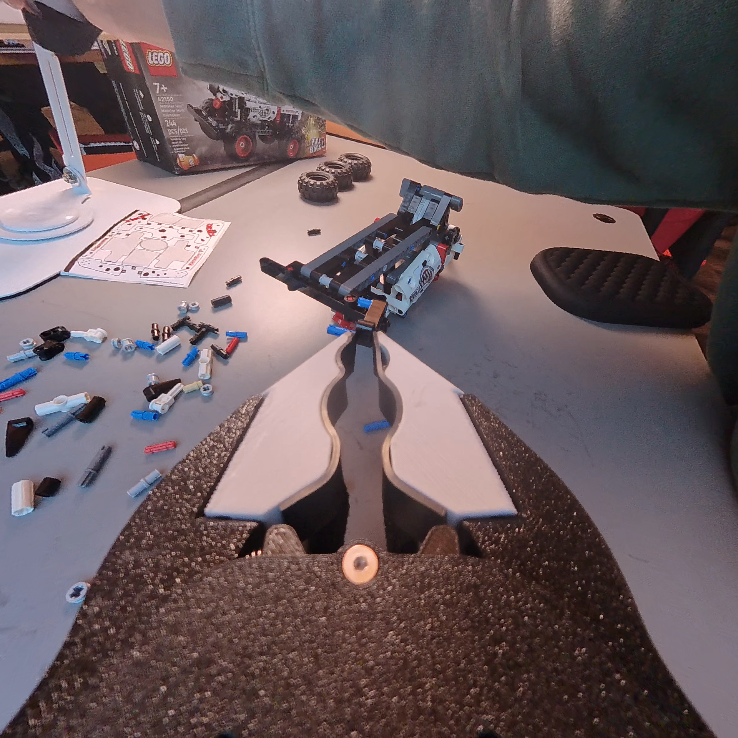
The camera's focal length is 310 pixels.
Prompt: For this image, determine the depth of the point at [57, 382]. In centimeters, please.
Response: Depth: 20.5cm.

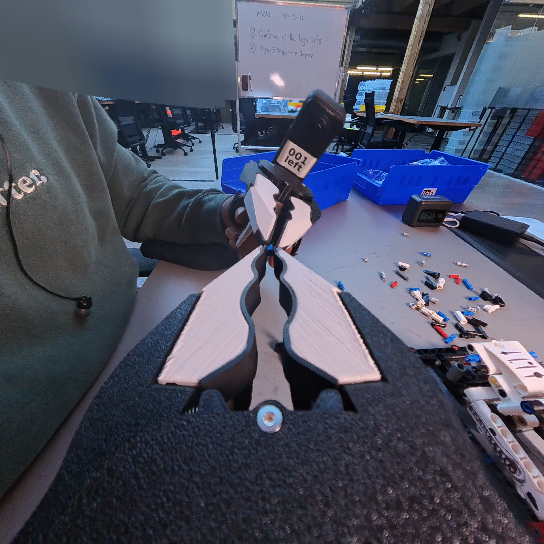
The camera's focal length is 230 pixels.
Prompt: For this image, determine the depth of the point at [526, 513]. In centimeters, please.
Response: Depth: 14.3cm.

